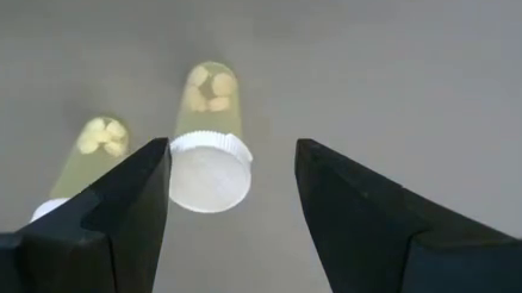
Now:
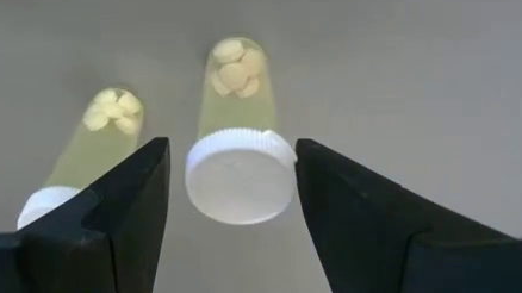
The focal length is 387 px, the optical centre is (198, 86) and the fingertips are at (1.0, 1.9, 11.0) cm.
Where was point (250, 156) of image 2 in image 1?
[211, 152]
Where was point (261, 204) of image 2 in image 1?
[225, 194]
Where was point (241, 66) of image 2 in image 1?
[211, 87]
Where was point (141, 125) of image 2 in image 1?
[126, 147]
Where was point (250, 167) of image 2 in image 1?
[212, 162]
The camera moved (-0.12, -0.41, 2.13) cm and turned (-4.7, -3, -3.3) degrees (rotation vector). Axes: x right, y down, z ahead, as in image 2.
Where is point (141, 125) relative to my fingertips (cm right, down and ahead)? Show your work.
Same point in image 1: (126, 147)
Lens distortion: small
With the camera's turn undone = (126, 147) rotated by (4.7, 3, 3.3) degrees = (145, 111)
Disparity in y = 111 - 125 = -14 px
Pixels from centre = 111 - 86 = 25 px
Depth = (focal length × move down - pixels from centre × move ahead) / disparity = (387 × (-0.41) - 25 × 2.13) / (-14) = (-158.67 - 53.25) / (-14) = -211.92 / (-14) = 15.1 cm
Right of the camera = (x - centre x) × depth / focal length = (141 - 198) × 15.1 / 387 = -2.2 cm
Down from the camera = (y - centre y) × depth / focal length = (125 - 86) × 15.1 / 387 = 1.5 cm
From the fingertips = (right, down, depth) - fingertips = (-2.2, 1.5, 15.1) - (1.0, 1.9, 11.0) = (-3.2, -0.4, 4.1) cm
Between the fingers? no
